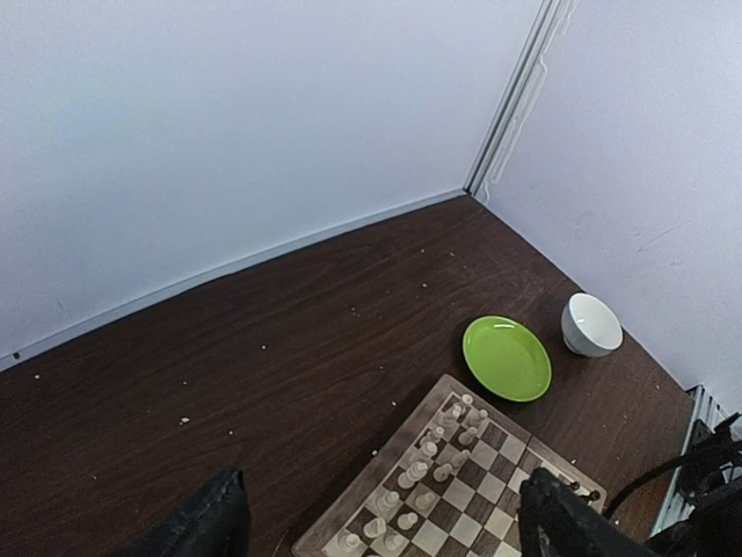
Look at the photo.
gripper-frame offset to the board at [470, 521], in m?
Right: 0.092 m; down: 0.289 m; forward: 0.166 m
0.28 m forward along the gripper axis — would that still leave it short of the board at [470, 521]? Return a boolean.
False
